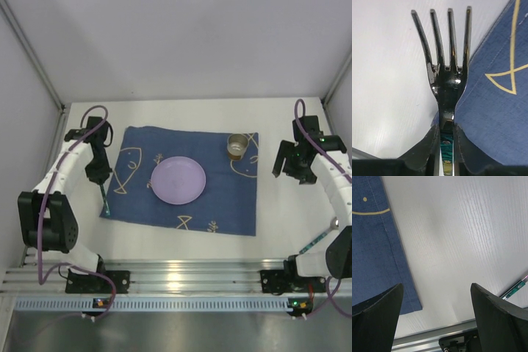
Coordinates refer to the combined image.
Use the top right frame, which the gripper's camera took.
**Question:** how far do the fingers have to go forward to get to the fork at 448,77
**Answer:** 0.012m

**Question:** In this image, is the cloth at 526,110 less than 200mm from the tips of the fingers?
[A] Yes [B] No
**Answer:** A

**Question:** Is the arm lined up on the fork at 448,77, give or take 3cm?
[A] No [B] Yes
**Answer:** A

